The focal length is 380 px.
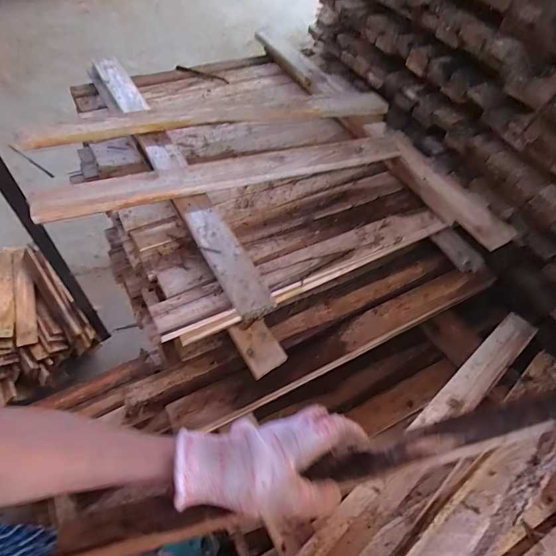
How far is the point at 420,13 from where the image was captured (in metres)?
0.565

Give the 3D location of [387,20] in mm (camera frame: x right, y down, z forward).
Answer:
(183, -430, 633)

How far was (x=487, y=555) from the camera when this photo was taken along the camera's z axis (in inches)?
14.23

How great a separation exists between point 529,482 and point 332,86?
66.0 centimetres

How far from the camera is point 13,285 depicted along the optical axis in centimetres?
169.9

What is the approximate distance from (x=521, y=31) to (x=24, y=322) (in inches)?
71.22

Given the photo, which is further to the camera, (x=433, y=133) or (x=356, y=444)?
(x=433, y=133)

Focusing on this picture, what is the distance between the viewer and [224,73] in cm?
73.9

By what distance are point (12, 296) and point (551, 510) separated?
194.5cm

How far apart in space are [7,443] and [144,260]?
235mm

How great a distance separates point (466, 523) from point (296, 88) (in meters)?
0.716

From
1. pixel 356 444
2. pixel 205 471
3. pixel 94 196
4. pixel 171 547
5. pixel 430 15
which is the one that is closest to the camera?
pixel 205 471

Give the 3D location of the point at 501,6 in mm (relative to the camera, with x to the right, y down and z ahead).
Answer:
(273, -331, 464)

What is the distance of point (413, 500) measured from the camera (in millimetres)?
437

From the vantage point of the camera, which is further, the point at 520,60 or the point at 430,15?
the point at 430,15

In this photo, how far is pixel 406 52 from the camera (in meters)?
0.626

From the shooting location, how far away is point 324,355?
0.468 metres

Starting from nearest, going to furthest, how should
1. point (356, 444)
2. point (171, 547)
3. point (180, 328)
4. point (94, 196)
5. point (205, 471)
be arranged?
1. point (205, 471)
2. point (356, 444)
3. point (180, 328)
4. point (94, 196)
5. point (171, 547)

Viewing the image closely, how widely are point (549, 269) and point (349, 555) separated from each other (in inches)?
17.80

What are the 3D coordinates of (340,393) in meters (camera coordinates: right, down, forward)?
(0.084, 0.155, 0.507)

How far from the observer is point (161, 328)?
409mm

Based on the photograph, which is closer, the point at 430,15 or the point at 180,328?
the point at 180,328

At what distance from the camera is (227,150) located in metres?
0.594
